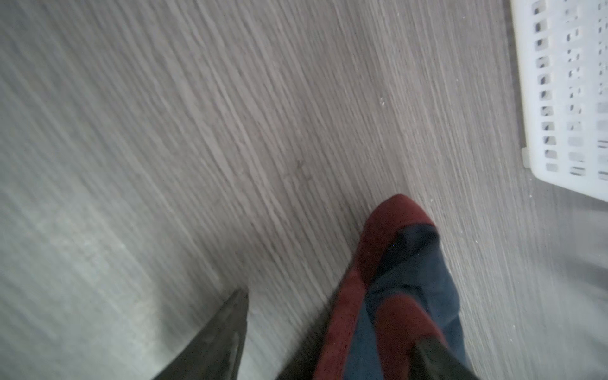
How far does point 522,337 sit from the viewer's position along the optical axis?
22.0 centimetres

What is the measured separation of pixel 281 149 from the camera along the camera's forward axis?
0.100 meters

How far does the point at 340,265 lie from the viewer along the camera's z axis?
0.119 metres

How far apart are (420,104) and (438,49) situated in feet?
0.119

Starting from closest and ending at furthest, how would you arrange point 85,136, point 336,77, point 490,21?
point 85,136
point 336,77
point 490,21

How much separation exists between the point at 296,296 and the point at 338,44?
122 mm

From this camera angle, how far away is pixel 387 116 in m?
0.123

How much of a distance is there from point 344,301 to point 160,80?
129mm

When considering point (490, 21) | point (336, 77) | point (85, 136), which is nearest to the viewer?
point (85, 136)

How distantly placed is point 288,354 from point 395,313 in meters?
0.066

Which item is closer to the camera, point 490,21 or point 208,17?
point 208,17

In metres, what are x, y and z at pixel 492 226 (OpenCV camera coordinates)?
(0.154, 0.034, 0.178)

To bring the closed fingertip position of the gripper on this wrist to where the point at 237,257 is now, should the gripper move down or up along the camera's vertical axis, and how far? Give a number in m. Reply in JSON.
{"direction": "up", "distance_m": 0.019}

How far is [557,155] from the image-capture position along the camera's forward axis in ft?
0.523

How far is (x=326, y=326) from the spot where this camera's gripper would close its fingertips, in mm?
37

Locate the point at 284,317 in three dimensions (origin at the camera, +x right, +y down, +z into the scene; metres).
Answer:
(-0.013, 0.064, 0.108)

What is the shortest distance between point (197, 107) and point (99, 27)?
0.117 ft

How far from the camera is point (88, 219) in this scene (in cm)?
7.5

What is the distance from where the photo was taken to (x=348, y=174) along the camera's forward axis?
11.6 centimetres

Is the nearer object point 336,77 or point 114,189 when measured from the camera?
point 114,189

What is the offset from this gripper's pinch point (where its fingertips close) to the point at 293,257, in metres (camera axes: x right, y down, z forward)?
(-0.007, -0.016, 0.013)

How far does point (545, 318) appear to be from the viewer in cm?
23.8

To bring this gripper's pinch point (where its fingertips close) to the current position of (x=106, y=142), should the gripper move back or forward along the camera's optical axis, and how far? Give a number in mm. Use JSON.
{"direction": "back", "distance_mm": 19}

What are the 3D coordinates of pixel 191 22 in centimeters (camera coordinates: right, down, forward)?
(-4.5, -5.8, 8.2)

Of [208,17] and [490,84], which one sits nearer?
[208,17]

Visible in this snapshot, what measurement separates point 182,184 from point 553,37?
0.236 m

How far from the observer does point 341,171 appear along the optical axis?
0.114 metres
